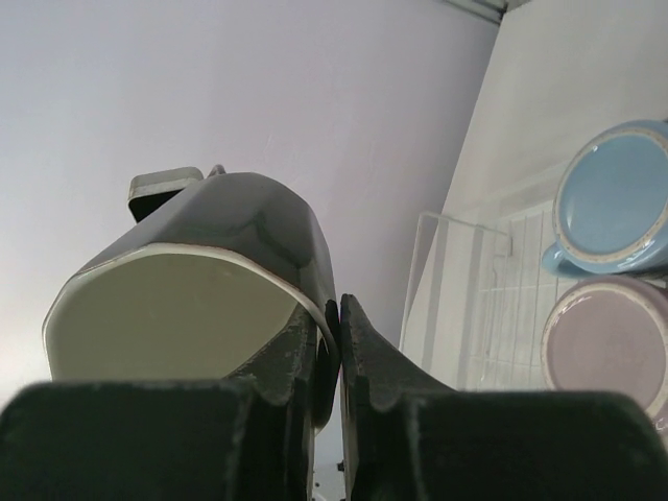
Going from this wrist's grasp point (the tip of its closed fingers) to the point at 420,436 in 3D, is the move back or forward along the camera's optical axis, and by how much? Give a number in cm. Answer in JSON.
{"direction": "back", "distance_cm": 11.1}

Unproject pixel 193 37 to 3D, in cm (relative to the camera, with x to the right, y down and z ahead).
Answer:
(-23.0, -34.1, 64.6)

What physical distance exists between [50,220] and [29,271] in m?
0.097

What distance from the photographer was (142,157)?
2.214ft

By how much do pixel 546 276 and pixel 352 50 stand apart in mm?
494

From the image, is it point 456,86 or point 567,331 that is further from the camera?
point 456,86

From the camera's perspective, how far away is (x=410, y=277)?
0.849 m

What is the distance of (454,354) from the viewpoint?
24.51 inches

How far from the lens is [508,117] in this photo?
0.620 metres

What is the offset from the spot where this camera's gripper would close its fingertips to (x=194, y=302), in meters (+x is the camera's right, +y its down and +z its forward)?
(-0.059, 0.005, 0.023)

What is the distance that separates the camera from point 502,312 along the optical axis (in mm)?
539

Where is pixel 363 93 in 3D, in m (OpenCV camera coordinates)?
(0.047, -0.282, 0.730)

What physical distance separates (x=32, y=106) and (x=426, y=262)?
704 millimetres

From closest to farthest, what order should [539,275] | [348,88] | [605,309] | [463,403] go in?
[463,403], [605,309], [539,275], [348,88]

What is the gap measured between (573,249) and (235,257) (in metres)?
0.260

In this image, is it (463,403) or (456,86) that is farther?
(456,86)

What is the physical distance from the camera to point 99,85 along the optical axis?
0.633 metres

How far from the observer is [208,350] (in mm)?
177

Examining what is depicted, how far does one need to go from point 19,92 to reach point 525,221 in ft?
2.497

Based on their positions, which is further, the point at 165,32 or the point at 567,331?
the point at 165,32

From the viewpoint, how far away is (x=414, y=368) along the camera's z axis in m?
0.082

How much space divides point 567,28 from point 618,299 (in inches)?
17.82

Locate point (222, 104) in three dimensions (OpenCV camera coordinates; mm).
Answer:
(-193, -245, 683)

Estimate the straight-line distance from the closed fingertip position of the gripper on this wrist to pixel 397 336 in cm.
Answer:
75.6

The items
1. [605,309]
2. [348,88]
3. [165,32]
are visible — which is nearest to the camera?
[605,309]

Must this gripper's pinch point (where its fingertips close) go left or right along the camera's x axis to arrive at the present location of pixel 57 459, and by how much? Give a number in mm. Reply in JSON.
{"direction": "left", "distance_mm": 19}

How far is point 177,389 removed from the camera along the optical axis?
0.034 m
